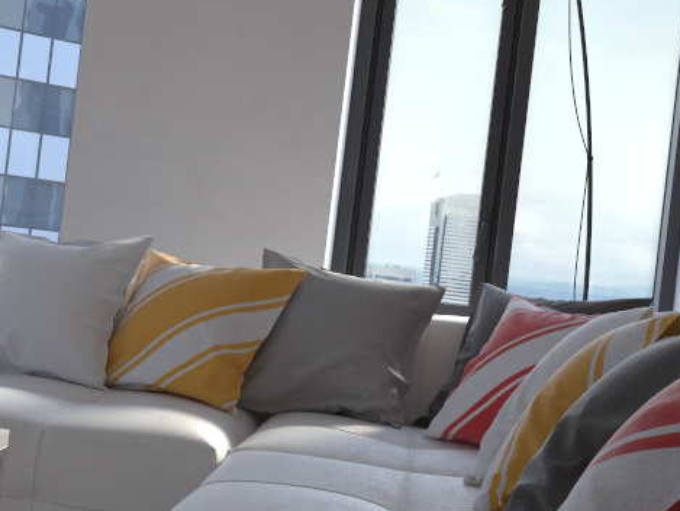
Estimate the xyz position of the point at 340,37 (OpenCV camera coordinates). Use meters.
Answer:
(0.00, -0.80, 4.70)

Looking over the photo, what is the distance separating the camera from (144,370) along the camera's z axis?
136 inches

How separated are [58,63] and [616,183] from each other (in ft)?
7.56

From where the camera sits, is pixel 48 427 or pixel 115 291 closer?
pixel 48 427

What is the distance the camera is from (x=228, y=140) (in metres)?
4.72

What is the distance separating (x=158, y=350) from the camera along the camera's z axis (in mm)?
3476

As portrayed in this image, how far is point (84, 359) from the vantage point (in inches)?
137

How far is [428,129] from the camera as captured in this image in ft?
16.9

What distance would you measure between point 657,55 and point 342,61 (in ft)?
4.20

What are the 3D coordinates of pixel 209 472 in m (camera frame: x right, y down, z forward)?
(-0.29, 0.48, 2.87)

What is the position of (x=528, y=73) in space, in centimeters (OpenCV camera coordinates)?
(72, -70, 499)

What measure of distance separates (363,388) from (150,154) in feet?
5.43

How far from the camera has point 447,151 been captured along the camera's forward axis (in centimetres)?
513

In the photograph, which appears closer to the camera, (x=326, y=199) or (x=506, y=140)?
(x=326, y=199)

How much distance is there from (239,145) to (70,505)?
6.88ft

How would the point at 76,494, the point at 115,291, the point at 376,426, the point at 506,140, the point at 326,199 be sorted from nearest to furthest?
the point at 76,494 < the point at 376,426 < the point at 115,291 < the point at 326,199 < the point at 506,140

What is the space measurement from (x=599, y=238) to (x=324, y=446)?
95.9 inches

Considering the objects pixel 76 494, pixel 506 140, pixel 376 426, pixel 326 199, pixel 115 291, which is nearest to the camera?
pixel 76 494

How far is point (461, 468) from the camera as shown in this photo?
291 centimetres

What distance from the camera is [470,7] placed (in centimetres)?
514

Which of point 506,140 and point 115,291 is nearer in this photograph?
point 115,291

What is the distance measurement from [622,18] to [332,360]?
2.30 metres

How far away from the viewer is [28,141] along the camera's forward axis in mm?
5257
